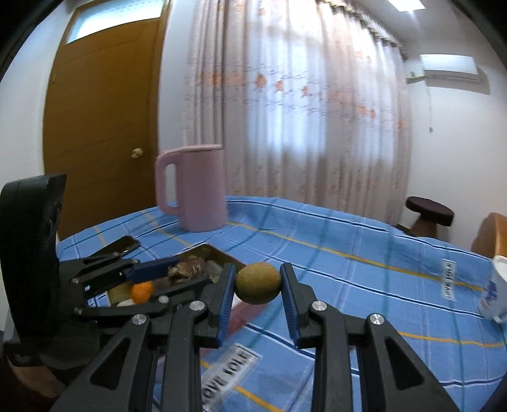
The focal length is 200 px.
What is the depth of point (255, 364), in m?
0.169
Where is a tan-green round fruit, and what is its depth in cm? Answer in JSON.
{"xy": [257, 284], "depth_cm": 10.4}
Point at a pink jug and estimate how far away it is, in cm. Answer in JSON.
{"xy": [201, 209], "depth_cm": 47.2}
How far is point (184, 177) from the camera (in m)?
0.446
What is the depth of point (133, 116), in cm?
83.9
